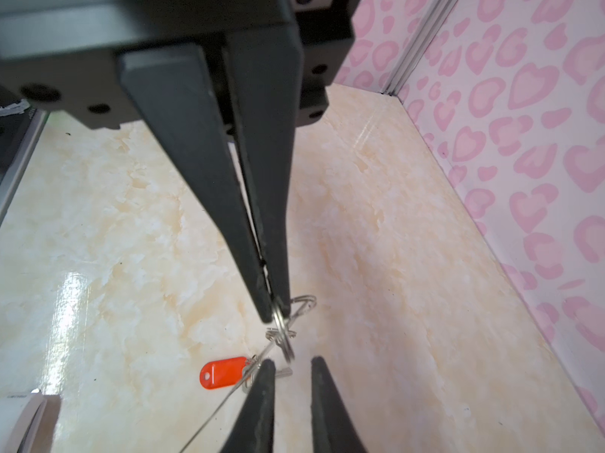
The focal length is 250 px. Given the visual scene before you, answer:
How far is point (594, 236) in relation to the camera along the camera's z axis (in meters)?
0.396

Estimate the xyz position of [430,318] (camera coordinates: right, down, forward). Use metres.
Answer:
(0.179, 0.121, 0.363)

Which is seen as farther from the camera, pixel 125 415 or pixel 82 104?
pixel 125 415

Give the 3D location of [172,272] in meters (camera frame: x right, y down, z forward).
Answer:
(-0.145, 0.048, 0.277)

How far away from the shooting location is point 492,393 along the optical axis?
33.5cm

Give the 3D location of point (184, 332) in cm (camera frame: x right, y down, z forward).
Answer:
(-11.9, 10.0, 25.1)

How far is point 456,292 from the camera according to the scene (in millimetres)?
406

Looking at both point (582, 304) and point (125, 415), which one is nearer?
point (125, 415)

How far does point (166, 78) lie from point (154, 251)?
267 millimetres

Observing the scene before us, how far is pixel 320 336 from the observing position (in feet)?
0.971

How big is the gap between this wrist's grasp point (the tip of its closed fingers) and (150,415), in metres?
0.198

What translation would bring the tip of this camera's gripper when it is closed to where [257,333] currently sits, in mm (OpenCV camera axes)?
(-44, 58, 180)

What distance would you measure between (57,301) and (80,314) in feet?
0.080

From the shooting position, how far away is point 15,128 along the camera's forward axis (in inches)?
11.40

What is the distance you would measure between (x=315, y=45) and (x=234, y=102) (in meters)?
0.042

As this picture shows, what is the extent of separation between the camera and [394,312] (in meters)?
0.348

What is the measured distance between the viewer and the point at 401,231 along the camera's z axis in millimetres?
435

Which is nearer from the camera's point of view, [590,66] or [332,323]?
[332,323]

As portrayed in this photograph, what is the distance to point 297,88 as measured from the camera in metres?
0.070

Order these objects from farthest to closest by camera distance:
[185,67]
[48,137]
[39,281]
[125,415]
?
1. [48,137]
2. [39,281]
3. [125,415]
4. [185,67]

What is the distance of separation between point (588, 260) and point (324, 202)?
0.407 meters

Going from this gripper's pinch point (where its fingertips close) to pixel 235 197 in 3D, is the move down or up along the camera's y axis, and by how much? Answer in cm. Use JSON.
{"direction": "up", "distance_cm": 5.8}

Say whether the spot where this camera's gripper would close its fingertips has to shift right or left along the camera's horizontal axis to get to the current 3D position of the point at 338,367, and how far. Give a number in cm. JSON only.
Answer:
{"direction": "right", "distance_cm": 4.4}

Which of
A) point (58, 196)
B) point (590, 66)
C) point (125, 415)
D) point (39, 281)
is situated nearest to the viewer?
point (125, 415)

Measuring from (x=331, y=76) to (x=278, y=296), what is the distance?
8.8cm

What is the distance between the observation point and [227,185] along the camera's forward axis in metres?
0.070

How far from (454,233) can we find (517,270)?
0.131 meters
